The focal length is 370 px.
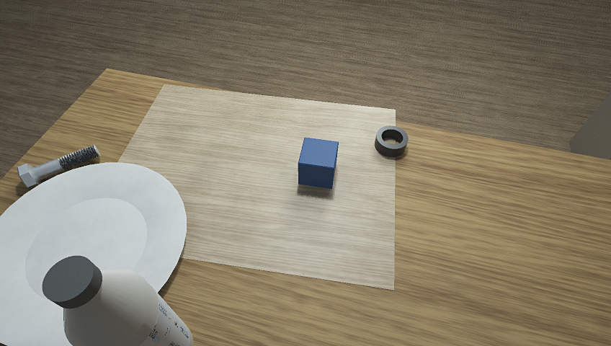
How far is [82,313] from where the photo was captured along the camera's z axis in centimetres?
24.1

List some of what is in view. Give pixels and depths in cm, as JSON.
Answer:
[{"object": "block", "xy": [318, 162], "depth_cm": 48.2}, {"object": "plate", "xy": [91, 226], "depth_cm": 47.2}, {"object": "bolt", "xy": [55, 166], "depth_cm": 50.8}]

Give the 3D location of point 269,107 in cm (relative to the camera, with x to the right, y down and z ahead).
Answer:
(-6.0, -11.0, 61.6)

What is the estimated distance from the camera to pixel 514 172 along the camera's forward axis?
535mm

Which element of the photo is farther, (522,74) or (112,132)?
(522,74)

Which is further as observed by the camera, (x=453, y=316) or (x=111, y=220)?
(x=111, y=220)

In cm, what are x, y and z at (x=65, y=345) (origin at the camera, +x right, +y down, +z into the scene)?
(-24.4, 17.5, 37.5)

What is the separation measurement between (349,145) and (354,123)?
0.157 ft

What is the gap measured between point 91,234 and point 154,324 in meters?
0.235

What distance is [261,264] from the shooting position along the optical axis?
446 millimetres

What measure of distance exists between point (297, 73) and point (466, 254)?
1.507 meters

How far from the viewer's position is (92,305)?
9.52 inches

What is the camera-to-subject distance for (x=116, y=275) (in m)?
0.267

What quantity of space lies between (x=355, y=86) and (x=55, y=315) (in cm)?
155.9

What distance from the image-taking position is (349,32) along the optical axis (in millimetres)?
2040

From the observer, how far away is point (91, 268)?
0.234 m

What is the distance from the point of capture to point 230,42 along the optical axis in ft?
6.476

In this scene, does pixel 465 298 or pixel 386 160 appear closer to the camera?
pixel 465 298
